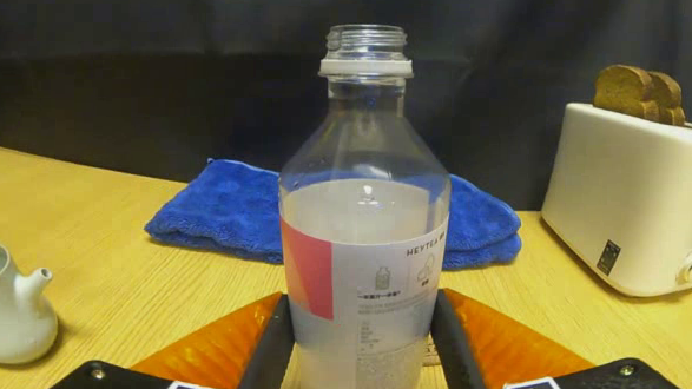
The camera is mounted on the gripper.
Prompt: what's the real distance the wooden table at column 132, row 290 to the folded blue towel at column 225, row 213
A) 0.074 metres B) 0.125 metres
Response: B

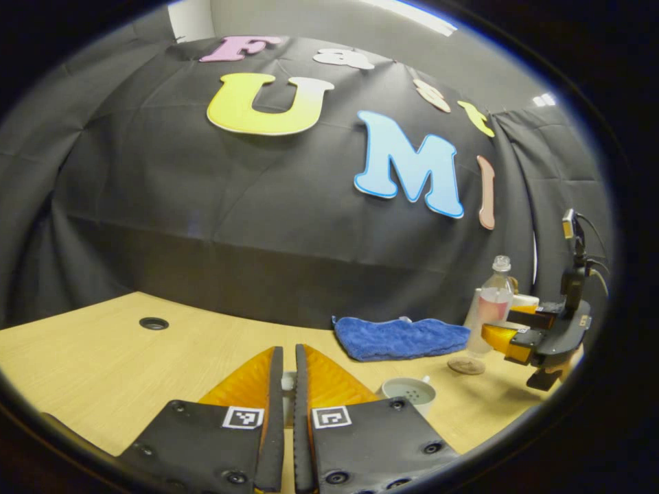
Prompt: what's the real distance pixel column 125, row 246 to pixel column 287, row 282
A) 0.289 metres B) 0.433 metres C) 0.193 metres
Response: B

